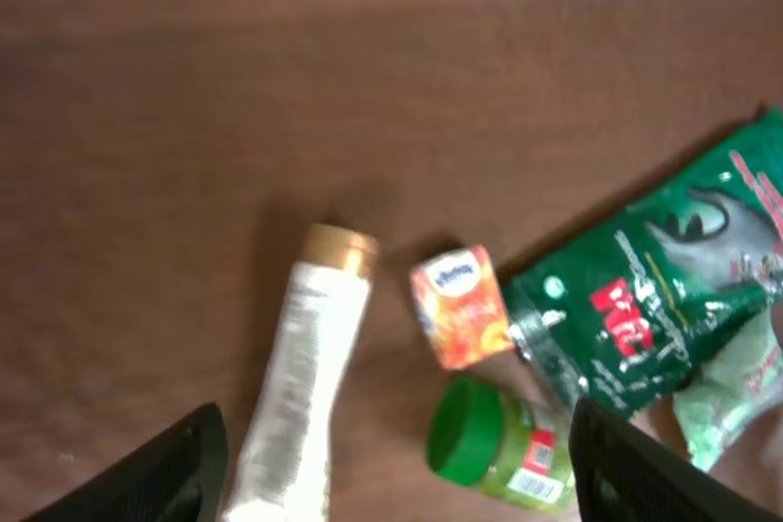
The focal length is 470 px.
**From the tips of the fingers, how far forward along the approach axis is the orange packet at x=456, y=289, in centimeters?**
About 20.9 cm.

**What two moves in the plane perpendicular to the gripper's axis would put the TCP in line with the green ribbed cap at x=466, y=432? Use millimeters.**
The gripper should go 39 mm right and 142 mm down.

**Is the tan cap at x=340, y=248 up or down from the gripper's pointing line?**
For pointing at the tan cap at x=340, y=248, the required vertical shift in the end effector's frame is down.

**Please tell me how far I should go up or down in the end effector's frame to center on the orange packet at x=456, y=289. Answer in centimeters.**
For the arm to point straight at the orange packet at x=456, y=289, its up/down shift in the gripper's frame is 8.5 cm down.

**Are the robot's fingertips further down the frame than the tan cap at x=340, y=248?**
Yes.

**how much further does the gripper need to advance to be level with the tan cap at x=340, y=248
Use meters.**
Looks like 0.195 m.

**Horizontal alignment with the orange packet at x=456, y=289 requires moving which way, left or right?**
Right!

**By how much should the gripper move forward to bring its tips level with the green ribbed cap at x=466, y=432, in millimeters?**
About 136 mm.

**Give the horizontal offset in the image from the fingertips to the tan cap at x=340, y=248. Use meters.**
About 0.037 m left, I think.

